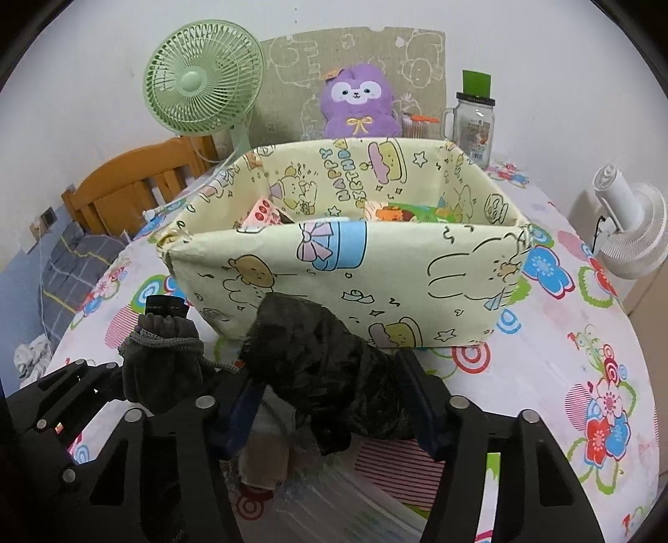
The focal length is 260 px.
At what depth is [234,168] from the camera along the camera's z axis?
0.19 metres

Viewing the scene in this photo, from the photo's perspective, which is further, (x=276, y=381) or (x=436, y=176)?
(x=436, y=176)

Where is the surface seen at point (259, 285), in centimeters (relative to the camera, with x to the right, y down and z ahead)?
(-3.6, 0.0, 12.5)

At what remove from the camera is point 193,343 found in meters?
0.12

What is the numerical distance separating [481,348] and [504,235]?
10.0cm

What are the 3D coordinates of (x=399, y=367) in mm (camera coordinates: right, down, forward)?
(29, 35, 105)

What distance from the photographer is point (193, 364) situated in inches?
4.60

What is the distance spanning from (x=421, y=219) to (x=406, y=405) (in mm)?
124

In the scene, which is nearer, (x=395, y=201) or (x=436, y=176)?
(x=436, y=176)

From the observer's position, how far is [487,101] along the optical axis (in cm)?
28.4

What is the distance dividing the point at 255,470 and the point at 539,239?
35.6 cm

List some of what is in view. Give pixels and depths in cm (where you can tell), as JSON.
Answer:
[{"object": "green lid", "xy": [476, 84]}, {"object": "box", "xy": [376, 284], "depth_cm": 11.4}, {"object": "white fan", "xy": [631, 234]}, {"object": "purple plush", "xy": [359, 109], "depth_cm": 36.4}, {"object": "green desk fan", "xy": [205, 100], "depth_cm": 28.2}]

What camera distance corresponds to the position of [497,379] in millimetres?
139

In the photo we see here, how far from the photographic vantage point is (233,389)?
3.20 inches

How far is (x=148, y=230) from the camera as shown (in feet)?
1.16

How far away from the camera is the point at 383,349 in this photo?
164mm

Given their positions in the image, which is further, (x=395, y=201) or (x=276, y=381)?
(x=395, y=201)

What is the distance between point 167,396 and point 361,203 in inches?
8.79
